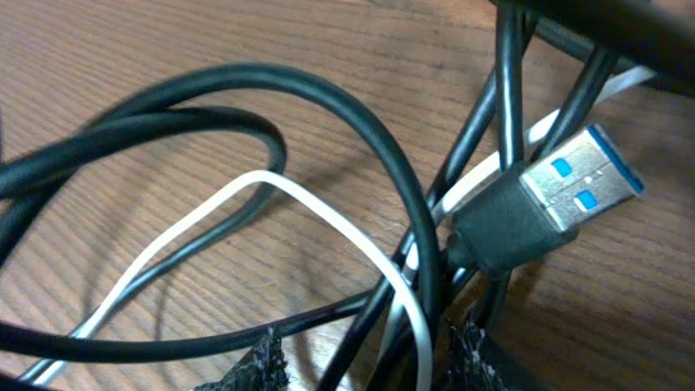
Give the depth of the USB plug at 521,216 relative to the camera.
0.08 m.
The USB plug at 521,216 — how long is it?
0.04 m.
